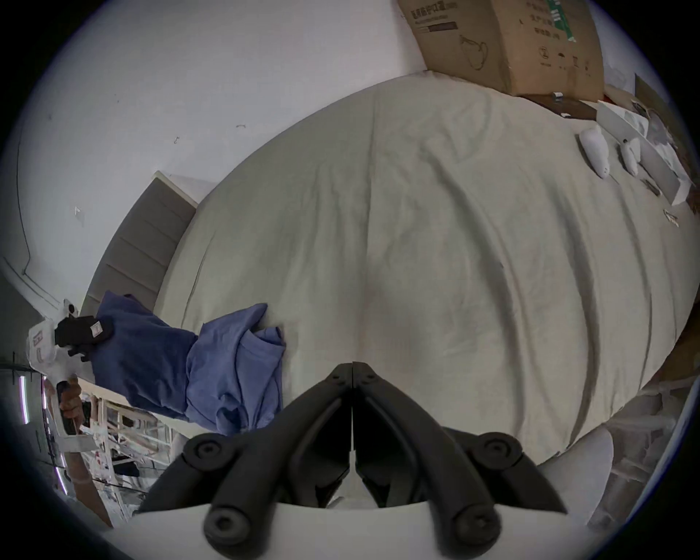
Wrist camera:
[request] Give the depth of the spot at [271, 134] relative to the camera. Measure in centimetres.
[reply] 81.8 centimetres
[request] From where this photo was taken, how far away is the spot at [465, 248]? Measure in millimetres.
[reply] 180 millimetres
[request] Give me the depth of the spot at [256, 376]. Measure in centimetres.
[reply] 19.9 centimetres
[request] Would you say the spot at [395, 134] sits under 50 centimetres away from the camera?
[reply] Yes
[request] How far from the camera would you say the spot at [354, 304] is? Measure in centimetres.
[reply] 20.9 centimetres
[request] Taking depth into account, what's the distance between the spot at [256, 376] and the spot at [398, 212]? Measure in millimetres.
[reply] 252 millimetres
